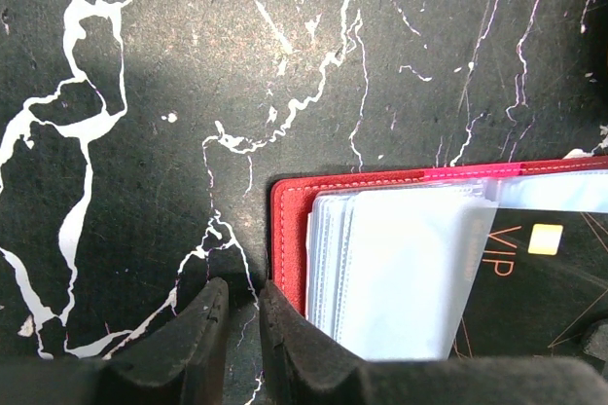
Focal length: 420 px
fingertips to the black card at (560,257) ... 4 inches
